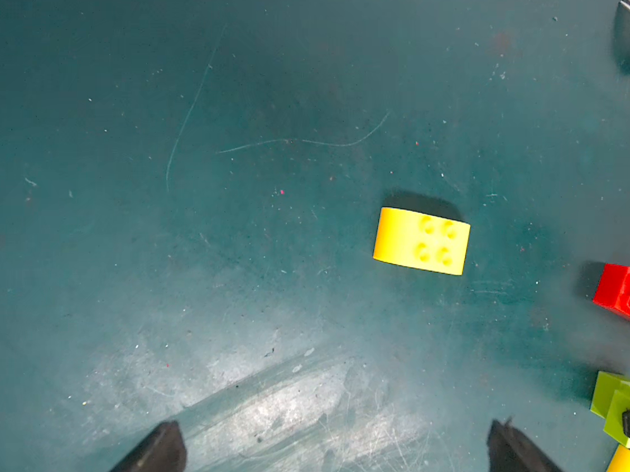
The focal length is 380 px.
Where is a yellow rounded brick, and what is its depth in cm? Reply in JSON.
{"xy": [421, 241], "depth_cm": 23.1}
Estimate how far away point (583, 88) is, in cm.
28.4
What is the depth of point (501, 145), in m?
0.266
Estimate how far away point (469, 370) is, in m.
0.270
